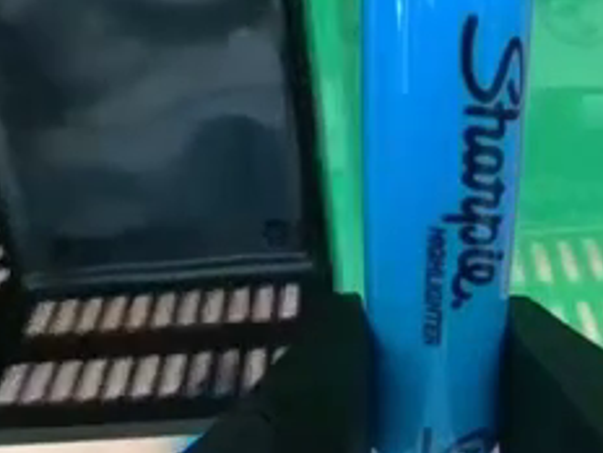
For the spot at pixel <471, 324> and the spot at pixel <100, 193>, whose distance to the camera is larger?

the spot at pixel <100, 193>

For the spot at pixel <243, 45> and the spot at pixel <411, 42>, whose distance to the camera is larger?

the spot at pixel <243, 45>

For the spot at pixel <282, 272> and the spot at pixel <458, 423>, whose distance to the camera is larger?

the spot at pixel <282, 272>

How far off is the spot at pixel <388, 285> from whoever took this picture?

approx. 9 centimeters

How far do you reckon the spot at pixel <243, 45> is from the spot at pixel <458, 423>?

approx. 14 centimeters

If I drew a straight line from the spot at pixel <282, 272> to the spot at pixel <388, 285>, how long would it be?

approx. 15 centimeters

